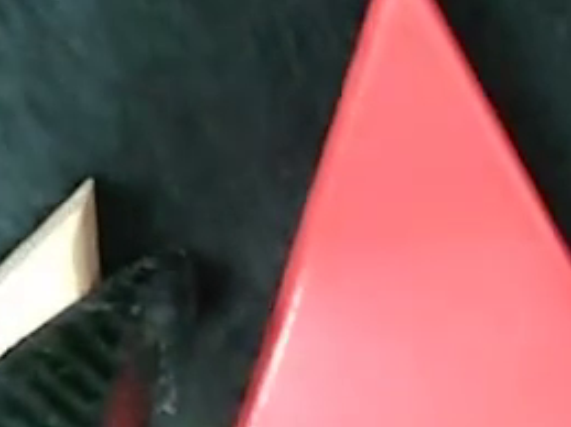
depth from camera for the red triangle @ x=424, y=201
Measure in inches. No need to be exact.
Depth: 4 in.
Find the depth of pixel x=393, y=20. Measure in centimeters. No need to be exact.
Estimated at 9 cm.
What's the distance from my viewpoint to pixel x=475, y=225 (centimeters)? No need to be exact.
10 cm, roughly.
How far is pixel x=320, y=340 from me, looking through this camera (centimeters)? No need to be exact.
11 cm or so.
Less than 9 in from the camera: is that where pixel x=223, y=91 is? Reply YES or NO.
YES
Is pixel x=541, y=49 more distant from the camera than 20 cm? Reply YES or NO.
NO
